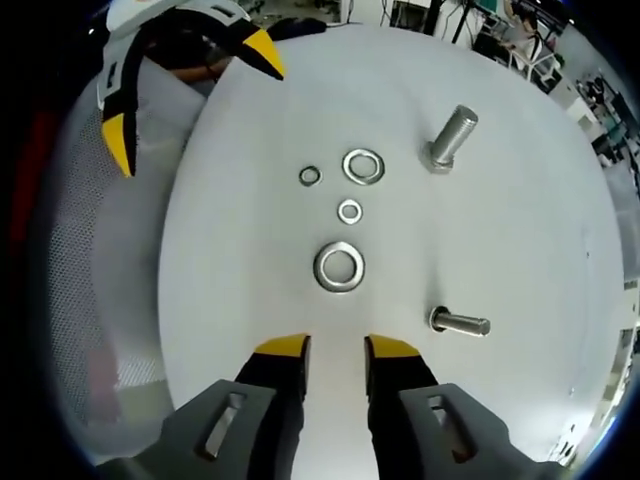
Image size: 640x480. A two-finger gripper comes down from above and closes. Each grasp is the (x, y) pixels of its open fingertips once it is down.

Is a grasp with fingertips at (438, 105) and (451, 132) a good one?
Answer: No

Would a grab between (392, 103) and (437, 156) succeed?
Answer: No

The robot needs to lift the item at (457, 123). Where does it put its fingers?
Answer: [[423, 116], [477, 162]]

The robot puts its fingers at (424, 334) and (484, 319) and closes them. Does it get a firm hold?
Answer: Yes

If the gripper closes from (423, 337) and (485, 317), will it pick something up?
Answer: Yes

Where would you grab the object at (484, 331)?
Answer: [[435, 348], [475, 299]]

